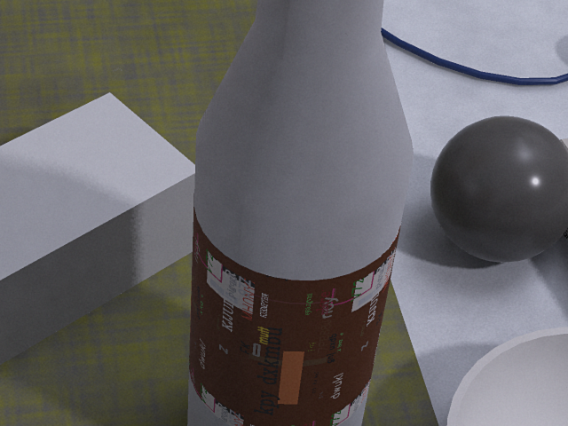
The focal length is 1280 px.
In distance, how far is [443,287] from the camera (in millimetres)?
506

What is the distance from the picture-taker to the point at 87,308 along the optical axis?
1.576 feet

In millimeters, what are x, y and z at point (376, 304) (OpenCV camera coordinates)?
(27, 27, 375)

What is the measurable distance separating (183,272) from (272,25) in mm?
205

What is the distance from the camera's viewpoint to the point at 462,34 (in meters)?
0.624

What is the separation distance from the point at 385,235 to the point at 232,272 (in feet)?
0.142

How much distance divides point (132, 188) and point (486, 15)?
0.245 metres

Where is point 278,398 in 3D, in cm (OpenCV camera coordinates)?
(-0.2, 5.6, 38.6)

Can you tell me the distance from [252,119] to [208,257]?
0.053 m

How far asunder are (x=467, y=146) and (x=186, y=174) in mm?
107

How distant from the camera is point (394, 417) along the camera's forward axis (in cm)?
45.9

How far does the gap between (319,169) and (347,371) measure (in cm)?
8.5

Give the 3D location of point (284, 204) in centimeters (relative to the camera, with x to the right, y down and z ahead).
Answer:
(0.0, -0.2, 33.0)

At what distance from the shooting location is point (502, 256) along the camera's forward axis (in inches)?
19.49

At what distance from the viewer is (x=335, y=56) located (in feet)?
1.022

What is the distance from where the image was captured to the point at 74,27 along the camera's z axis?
60.4 centimetres

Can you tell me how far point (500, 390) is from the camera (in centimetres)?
44.8

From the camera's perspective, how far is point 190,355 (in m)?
0.410
